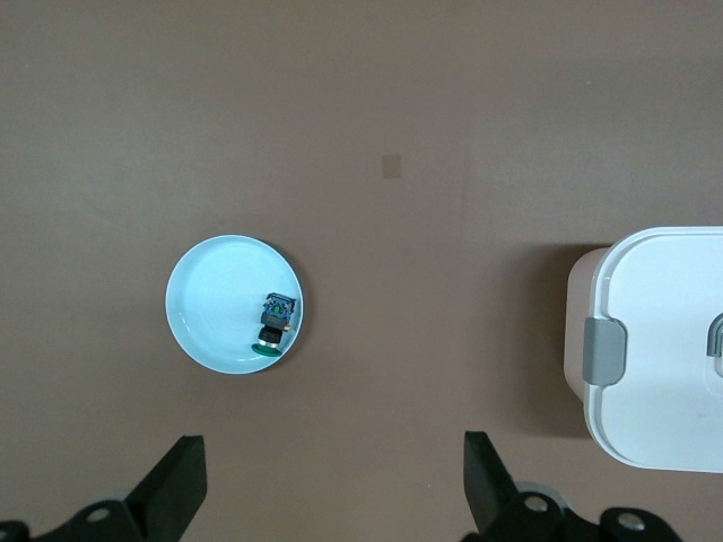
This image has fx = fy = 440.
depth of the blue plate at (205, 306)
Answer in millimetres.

591mm

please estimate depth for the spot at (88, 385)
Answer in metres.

0.615m

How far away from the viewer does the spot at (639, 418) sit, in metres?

0.415m

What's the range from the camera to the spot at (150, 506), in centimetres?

11.4cm

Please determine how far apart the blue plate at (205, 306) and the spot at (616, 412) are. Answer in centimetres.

49.8cm

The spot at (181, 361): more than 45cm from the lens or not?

yes

